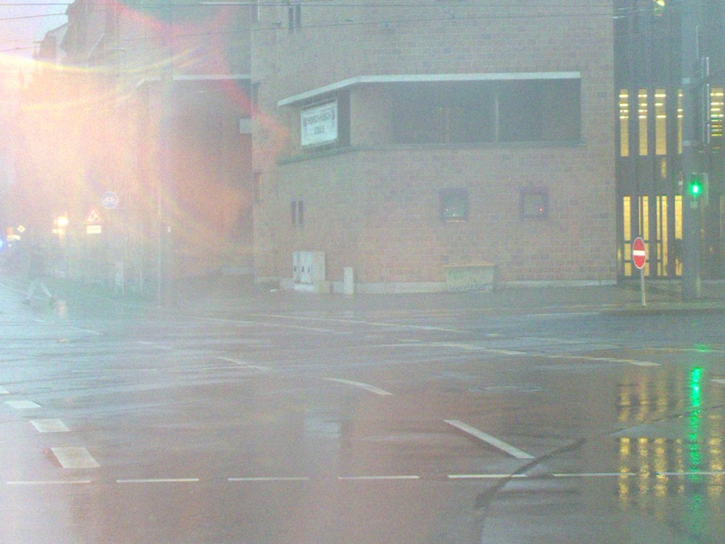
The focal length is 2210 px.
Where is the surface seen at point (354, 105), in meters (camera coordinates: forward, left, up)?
(70.60, 0.26, 5.29)

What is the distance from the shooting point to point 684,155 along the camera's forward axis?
66.2 metres

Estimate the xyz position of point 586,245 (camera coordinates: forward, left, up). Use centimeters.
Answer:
(6642, -675, 78)

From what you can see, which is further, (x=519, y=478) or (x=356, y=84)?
(x=356, y=84)

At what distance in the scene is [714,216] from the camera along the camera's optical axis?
58.4 m

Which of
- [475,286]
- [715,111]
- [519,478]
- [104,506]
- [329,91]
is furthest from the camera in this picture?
[329,91]

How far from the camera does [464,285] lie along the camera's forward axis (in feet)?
219

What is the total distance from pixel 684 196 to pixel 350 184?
1100 cm

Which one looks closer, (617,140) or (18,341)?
(18,341)

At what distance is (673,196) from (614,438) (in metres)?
7.44

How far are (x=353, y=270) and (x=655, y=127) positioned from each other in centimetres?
1063

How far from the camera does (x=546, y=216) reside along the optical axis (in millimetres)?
66520

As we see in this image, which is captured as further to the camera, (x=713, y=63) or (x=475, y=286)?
(x=475, y=286)

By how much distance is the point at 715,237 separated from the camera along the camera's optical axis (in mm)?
58211

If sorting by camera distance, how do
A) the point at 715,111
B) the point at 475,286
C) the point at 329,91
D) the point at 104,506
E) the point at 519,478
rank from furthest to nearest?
the point at 329,91, the point at 475,286, the point at 715,111, the point at 519,478, the point at 104,506

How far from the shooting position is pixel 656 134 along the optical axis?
66.6 metres

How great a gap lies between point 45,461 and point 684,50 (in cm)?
5812

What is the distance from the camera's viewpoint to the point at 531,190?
66510 mm

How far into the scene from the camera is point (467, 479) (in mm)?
14140

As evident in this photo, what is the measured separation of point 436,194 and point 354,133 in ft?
16.6

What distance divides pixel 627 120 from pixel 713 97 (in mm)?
7983

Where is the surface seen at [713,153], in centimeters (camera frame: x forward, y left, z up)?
(5821, -927, 310)

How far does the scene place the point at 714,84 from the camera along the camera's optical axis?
58159 mm
